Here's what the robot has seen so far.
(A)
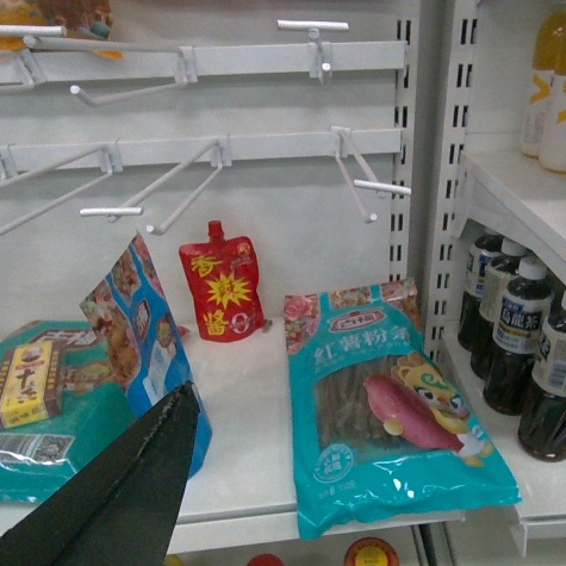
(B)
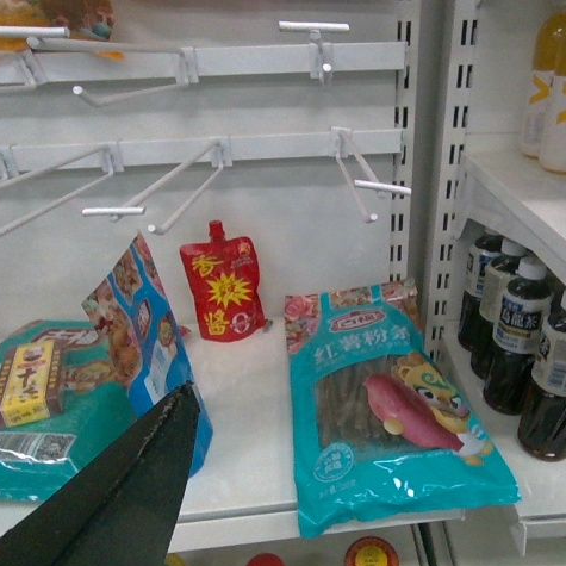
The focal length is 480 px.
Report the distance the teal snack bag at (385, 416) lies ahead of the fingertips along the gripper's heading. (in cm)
28.7

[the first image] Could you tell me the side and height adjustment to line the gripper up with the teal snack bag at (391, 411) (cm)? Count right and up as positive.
[+4.0, -28.5]

